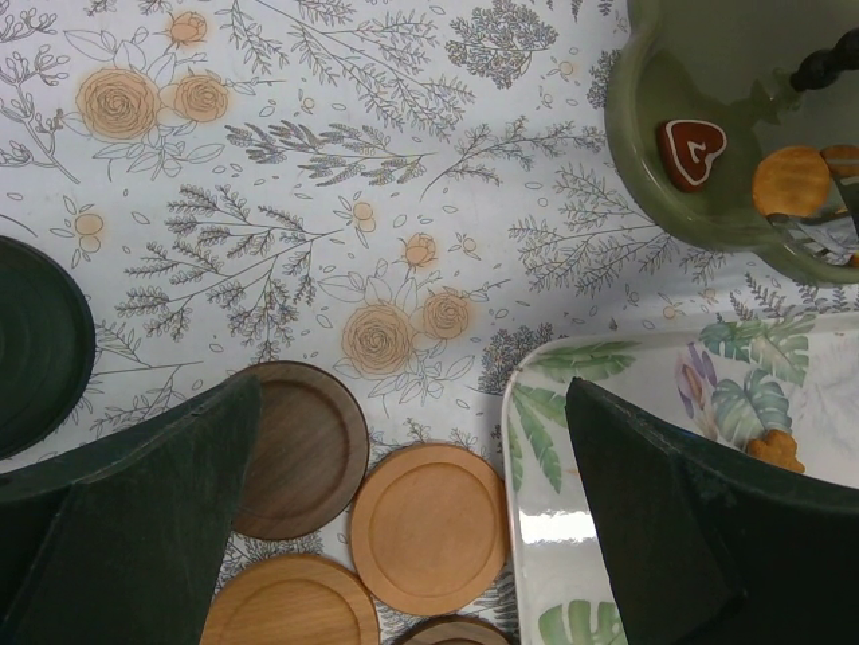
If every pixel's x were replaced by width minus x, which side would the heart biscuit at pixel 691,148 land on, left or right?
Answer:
left
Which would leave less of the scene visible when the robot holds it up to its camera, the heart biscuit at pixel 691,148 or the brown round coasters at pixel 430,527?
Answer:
the brown round coasters
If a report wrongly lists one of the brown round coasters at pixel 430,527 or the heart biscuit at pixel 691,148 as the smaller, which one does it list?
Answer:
the brown round coasters
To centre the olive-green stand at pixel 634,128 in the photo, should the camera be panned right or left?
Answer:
right
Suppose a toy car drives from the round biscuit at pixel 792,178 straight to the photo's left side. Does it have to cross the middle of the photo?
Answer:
yes
